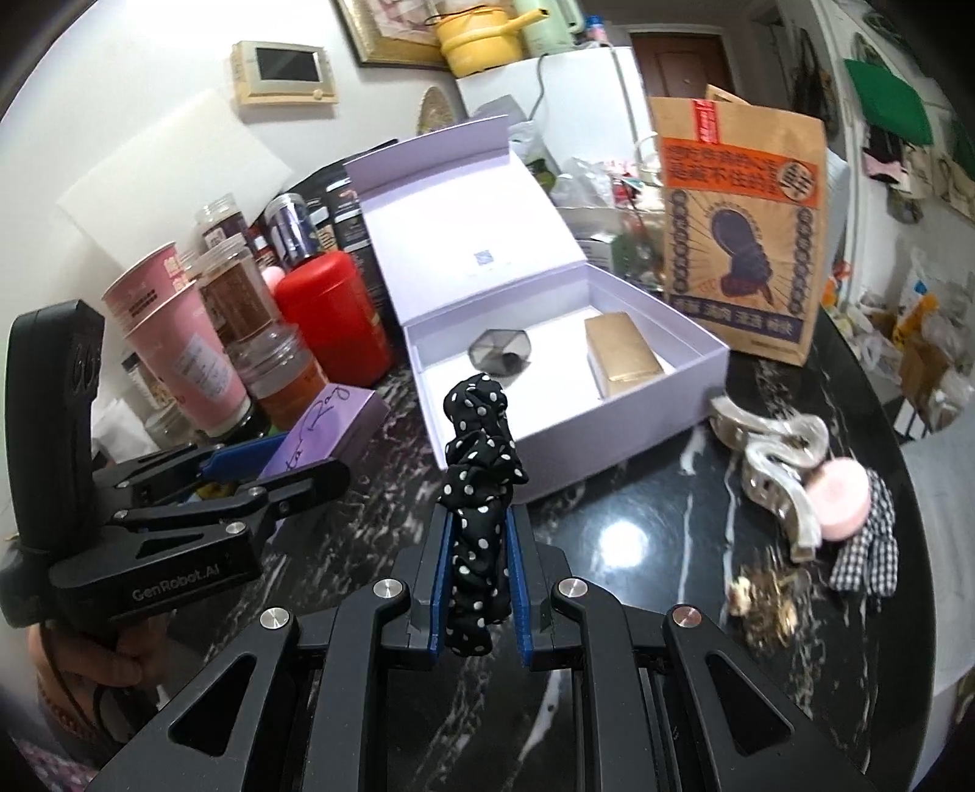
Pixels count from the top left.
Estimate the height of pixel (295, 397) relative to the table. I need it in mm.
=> approximately 58 mm
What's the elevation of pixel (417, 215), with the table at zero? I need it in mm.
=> approximately 153 mm
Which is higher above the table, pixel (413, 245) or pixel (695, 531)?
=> pixel (413, 245)
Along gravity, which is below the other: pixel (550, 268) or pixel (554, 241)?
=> pixel (550, 268)
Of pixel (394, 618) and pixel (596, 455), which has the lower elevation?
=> pixel (596, 455)
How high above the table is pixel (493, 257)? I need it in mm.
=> approximately 88 mm
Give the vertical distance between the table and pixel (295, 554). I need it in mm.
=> approximately 0 mm
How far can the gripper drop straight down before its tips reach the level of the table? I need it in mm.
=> approximately 104 mm
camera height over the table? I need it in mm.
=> approximately 212 mm
